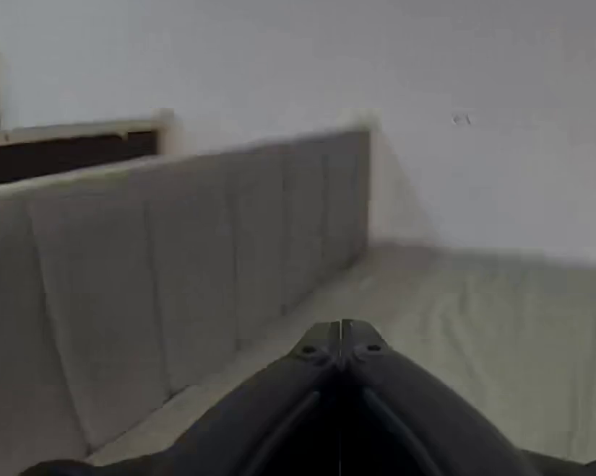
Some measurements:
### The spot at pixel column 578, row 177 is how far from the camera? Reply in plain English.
The distance between the lens and the spot at pixel column 578, row 177 is 36.2 inches.

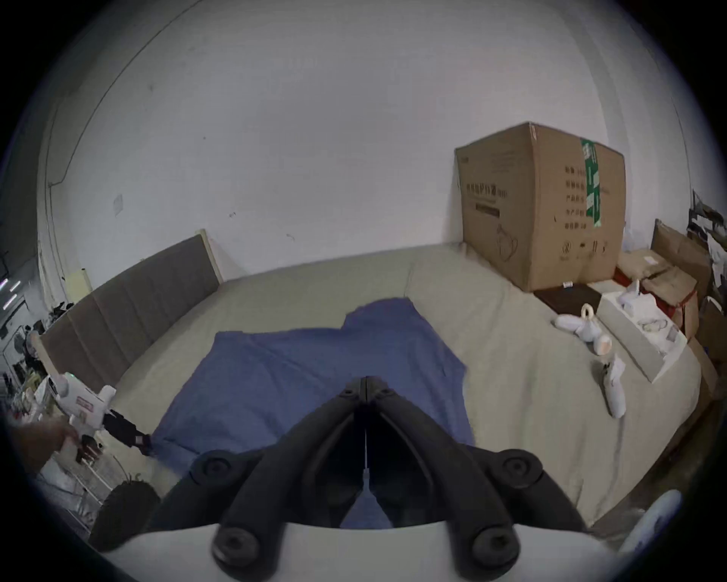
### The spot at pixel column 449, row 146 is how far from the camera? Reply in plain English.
The distance between the lens and the spot at pixel column 449, row 146 is 33.6 inches.

